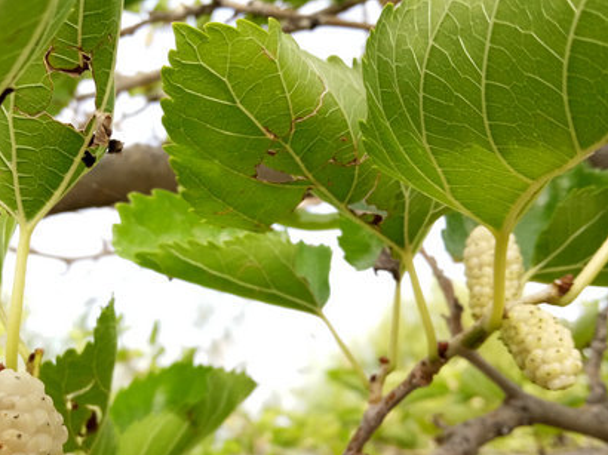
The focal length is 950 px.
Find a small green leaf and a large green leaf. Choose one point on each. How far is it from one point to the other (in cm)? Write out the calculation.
Small green leaf: at (221, 254), depth: about 18.6 cm
Large green leaf: at (276, 134), depth: about 15.4 cm
Gap across the image: about 2.0 cm
Depth gap = 18.6 - 15.4 = 3.2 cm
Total distance = sqrt(gap across the image^2 + depth gap^2) = sqrt(2.0^2 + 3.2^2) = 3.8 cm
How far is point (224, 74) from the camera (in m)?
0.15
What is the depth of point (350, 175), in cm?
16.1
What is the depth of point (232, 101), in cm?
15.0
